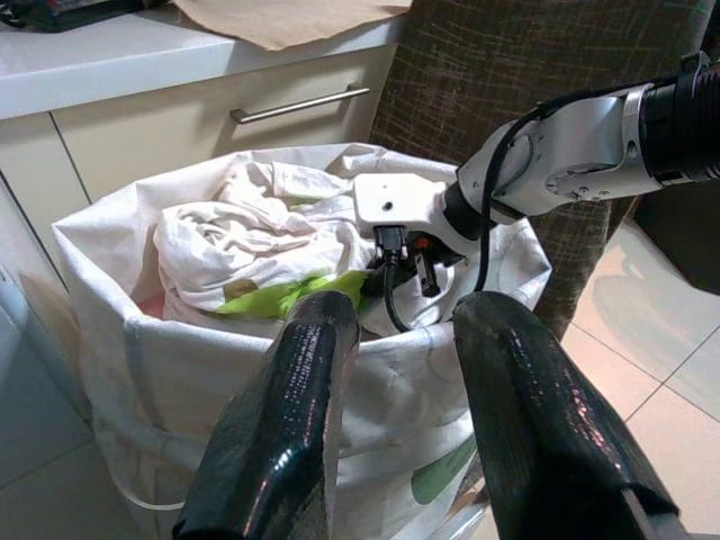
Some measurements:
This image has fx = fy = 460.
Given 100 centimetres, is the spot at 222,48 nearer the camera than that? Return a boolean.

True

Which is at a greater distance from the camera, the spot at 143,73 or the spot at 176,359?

spot at 143,73

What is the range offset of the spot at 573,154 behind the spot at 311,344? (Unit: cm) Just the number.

19.5

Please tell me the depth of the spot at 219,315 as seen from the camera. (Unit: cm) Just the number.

43.6

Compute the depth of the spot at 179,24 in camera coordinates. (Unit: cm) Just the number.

56.2

